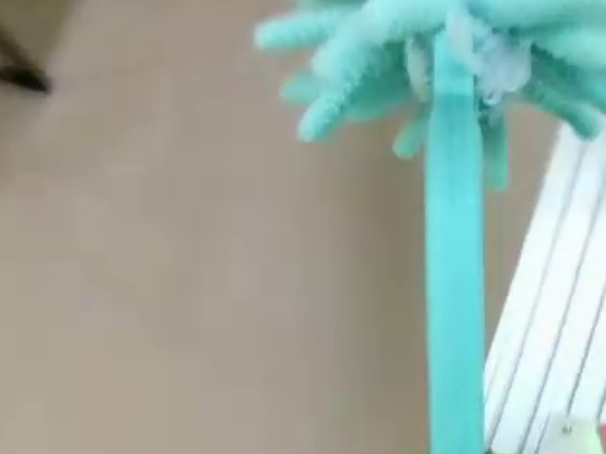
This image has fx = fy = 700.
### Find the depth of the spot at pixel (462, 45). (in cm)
11.1 centimeters

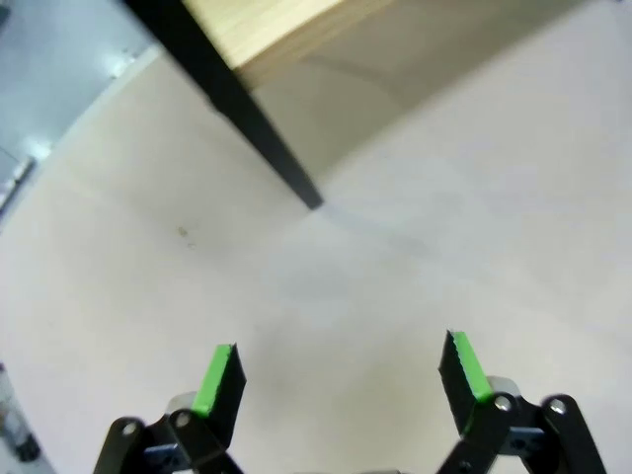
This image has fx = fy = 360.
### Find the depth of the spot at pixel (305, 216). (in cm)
24.5 centimeters

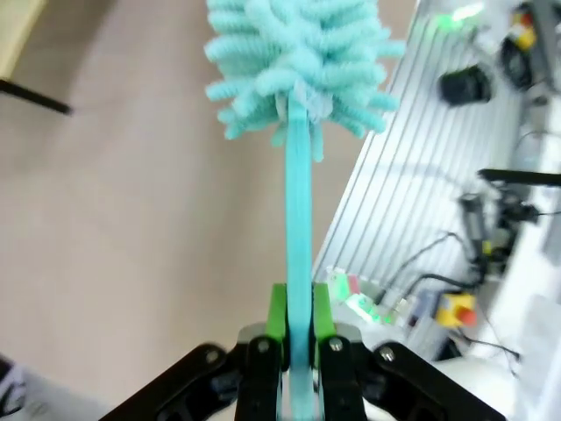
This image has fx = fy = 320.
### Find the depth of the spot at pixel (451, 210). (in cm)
65.4 centimeters

